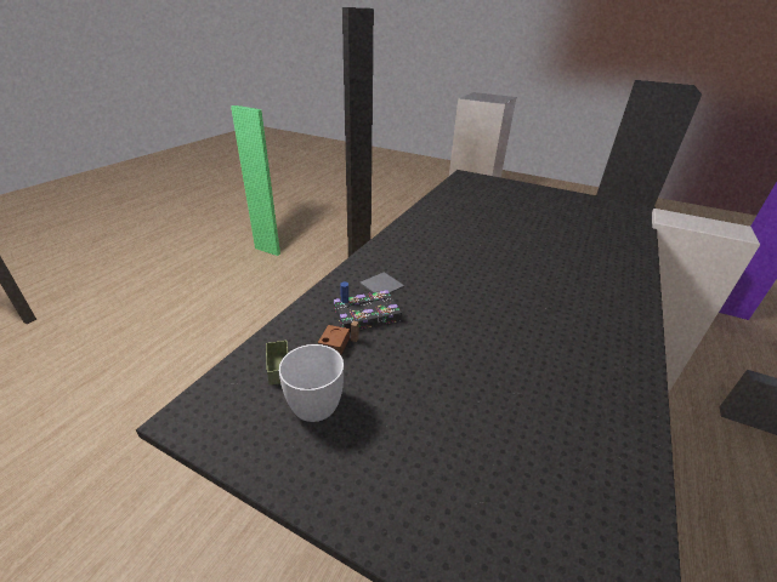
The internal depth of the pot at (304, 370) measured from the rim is 11 cm.
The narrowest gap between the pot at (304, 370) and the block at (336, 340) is 10 cm.
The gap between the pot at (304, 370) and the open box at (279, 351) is 3 cm.
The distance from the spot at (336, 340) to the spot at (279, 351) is 14 cm.
